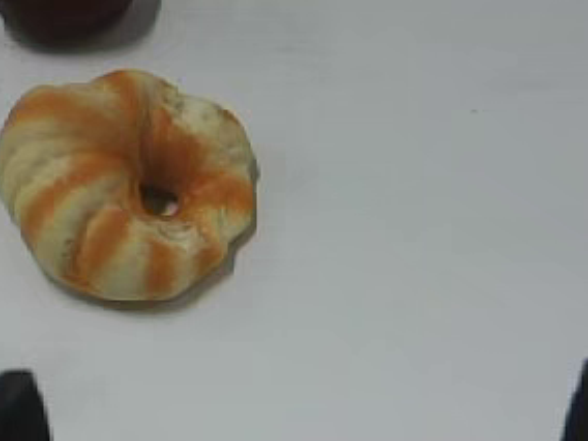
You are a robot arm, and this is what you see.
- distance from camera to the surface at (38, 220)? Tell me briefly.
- It's roughly 37.1 cm from the lens.
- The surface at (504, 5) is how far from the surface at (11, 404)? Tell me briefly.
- Estimated: 43.4 cm.
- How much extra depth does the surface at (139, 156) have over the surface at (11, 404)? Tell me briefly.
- Looks like 28.9 cm.
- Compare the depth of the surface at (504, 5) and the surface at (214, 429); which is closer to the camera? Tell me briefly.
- The surface at (214, 429) is nearer.
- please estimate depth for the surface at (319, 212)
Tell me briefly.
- 41.6 cm, roughly.
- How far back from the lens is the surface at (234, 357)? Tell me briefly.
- It's 37.3 cm away.
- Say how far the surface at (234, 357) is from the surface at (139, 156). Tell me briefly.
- Best guess: 8.8 cm.
